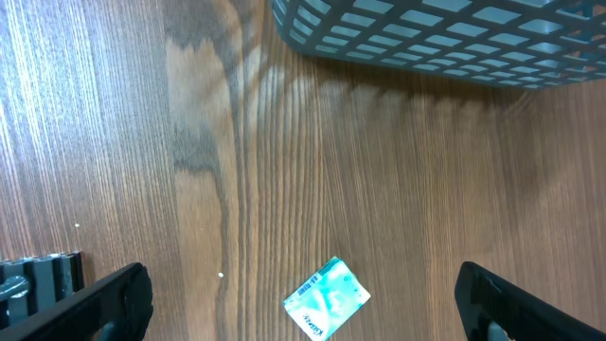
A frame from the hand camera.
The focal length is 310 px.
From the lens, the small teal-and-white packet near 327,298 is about 307 millimeters away.
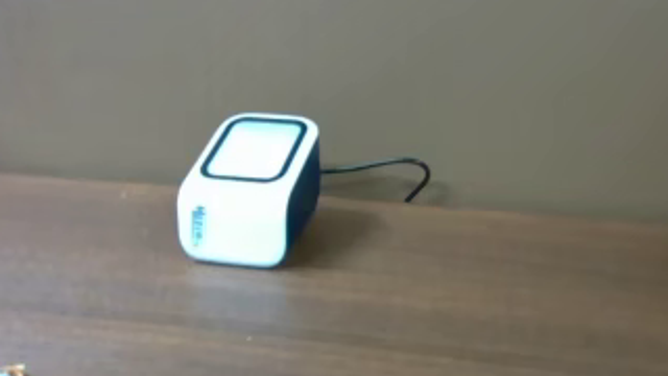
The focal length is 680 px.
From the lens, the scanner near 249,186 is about 533 millimeters away.
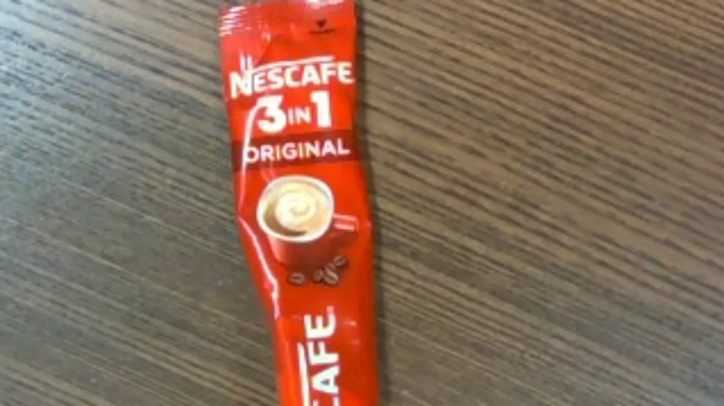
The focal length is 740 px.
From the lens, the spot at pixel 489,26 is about 188 millimeters away.
